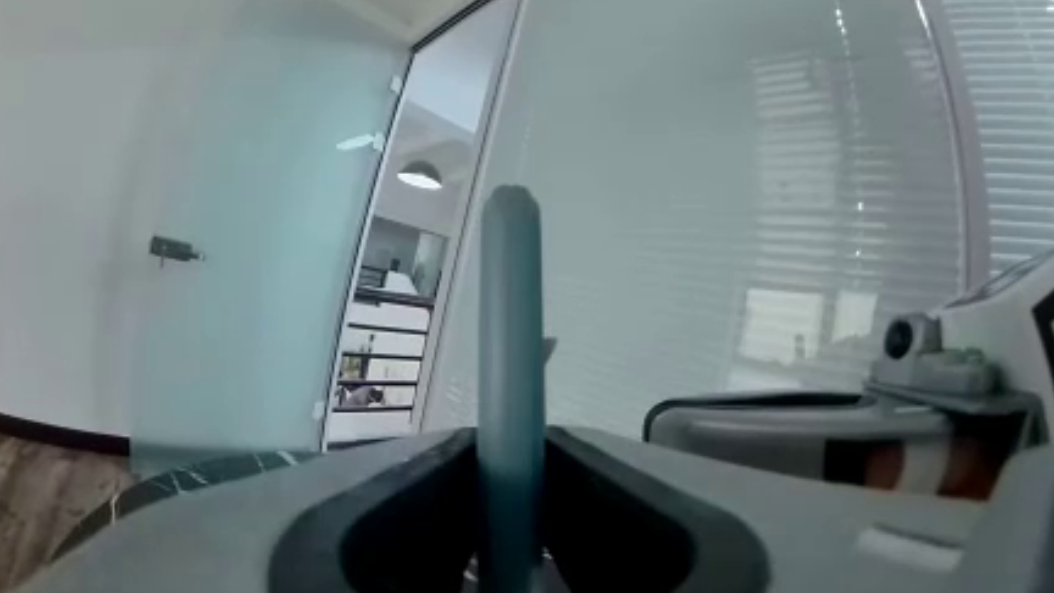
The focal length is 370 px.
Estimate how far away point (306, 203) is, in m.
1.69
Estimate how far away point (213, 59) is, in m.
1.31
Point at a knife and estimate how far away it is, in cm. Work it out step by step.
Pixel: (506, 359)
Opposite edges: (479, 398), (545, 399)
Apparent size = √((545 - 479)² + (399 - 398)²) = 66 px
Real size ≈ 1.8 cm
Depth = focal length × real size / apparent size = 370 × 1.8 / 66 = 10.1 cm
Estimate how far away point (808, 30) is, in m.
0.53
